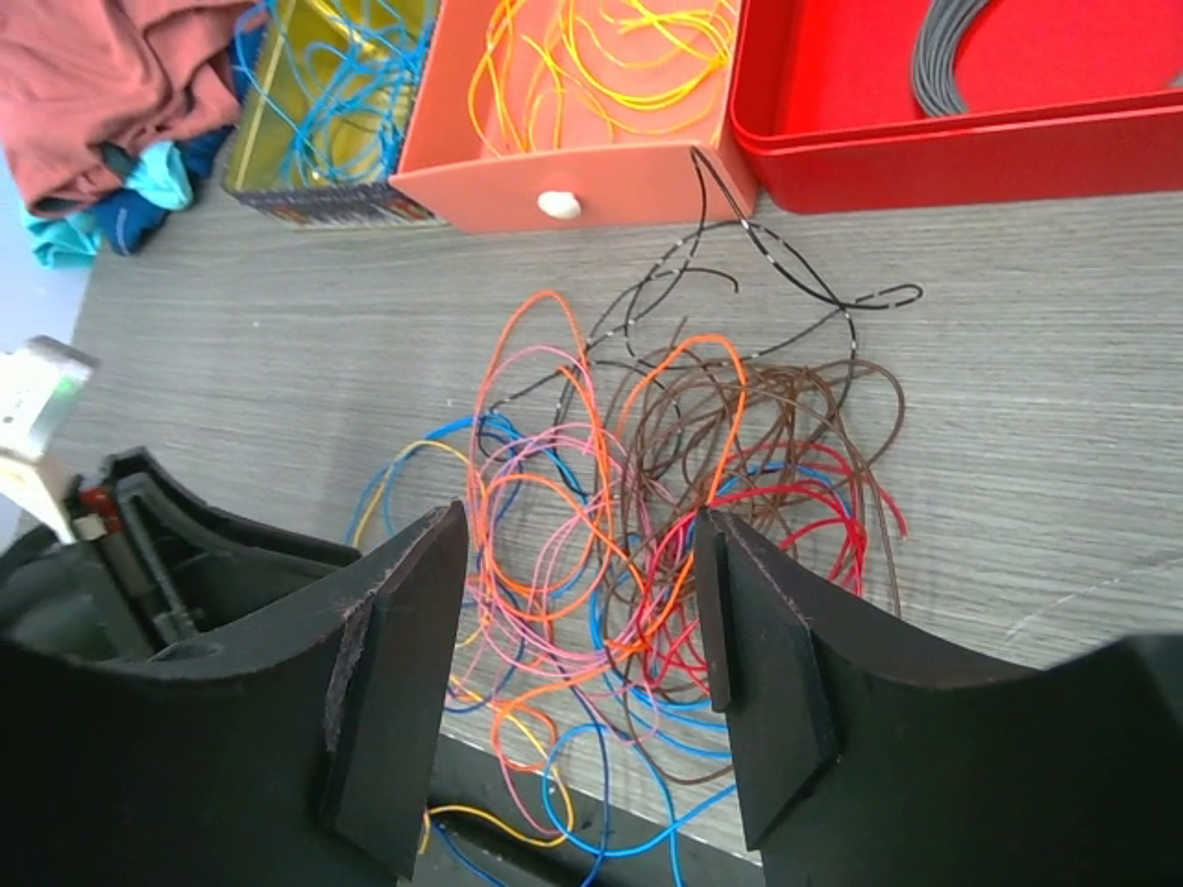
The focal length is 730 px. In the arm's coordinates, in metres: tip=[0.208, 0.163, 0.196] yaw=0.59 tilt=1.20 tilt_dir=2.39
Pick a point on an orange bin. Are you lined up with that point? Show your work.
Orange bin: at (503, 124)
Spot straight below the gripper: (807, 586)
Gap right in the image ~ -0.158 m
Gap up in the image ~ 0.280 m
Image right, in the arm's axes = (cos(yaw), sin(yaw)) = (cos(0.59), sin(0.59)) = (0.831, 0.556)
Image up, in the arm's axes = (-sin(yaw), cos(yaw)) = (-0.556, 0.831)
Move = gap right * image right + gap up * image up = -0.158 * (0.831, 0.556) + 0.280 * (-0.556, 0.831) = (-0.287, 0.145) m
Target = tip + move = (0.208, 0.163) + (-0.287, 0.145) = (-0.079, 0.308) m
Distance to move = sqrt((-0.287)**2 + 0.145**2) = 0.322 m
Lined up (within 0.02 m)? 0.322 >= 0.02, so no
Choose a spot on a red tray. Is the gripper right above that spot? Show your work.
Red tray: at (1065, 82)
Spot straight below the gripper: (807, 586)
Gap right in the image ~ 0.120 m
Gap up in the image ~ 0.196 m
Image right, in the arm's axes = (cos(yaw), sin(yaw)) = (cos(0.59), sin(0.59)) = (0.831, 0.556)
Image up, in the arm's axes = (-sin(yaw), cos(yaw)) = (-0.556, 0.831)
Move = gap right * image right + gap up * image up = 0.120 * (0.831, 0.556) + 0.196 * (-0.556, 0.831) = (-0.009, 0.230) m
Target = tip + move = (0.208, 0.163) + (-0.009, 0.230) = (0.199, 0.393) m
Distance to move = sqrt((-0.009)**2 + 0.230**2) = 0.230 m
Lined up (within 0.02 m)? 0.230 >= 0.02, so no
